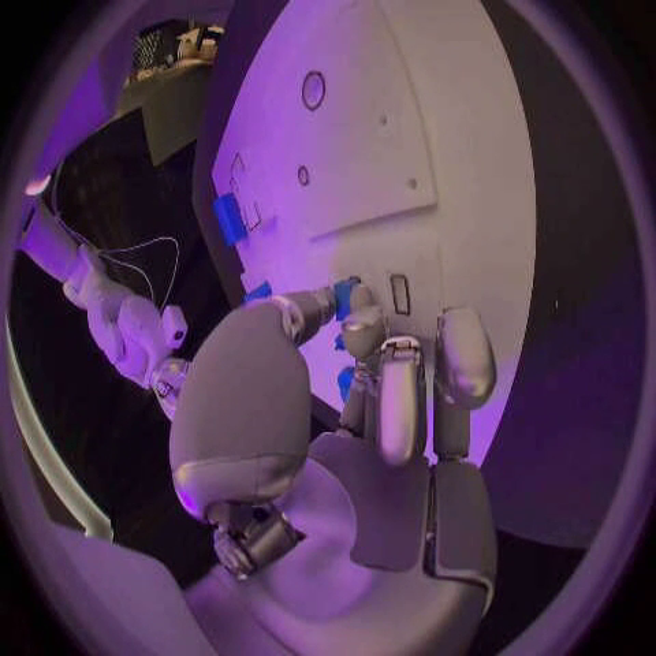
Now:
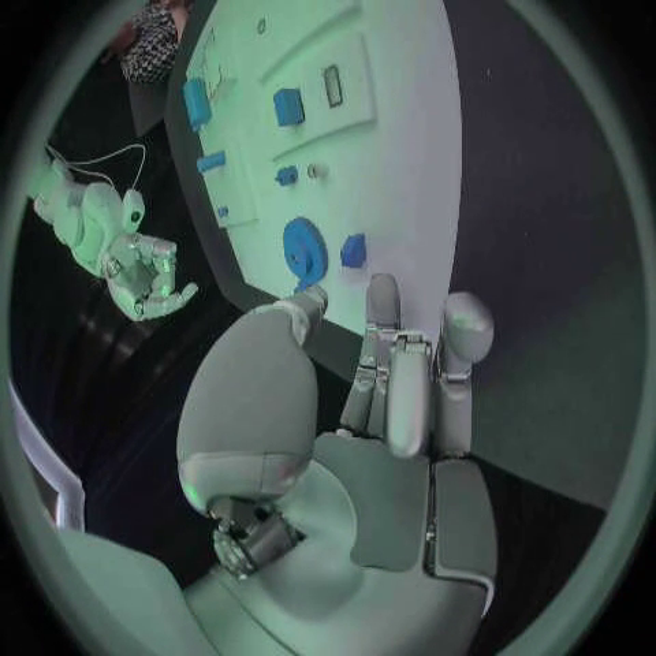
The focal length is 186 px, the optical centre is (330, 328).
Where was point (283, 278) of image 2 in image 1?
[333, 394]
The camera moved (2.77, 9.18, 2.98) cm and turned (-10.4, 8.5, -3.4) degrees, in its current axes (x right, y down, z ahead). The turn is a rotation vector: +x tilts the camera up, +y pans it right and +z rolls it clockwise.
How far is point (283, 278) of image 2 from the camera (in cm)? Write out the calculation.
In image 1: (333, 394)
Lens distortion: too large to triangulate
Depth by eye ≈ 27.3 cm
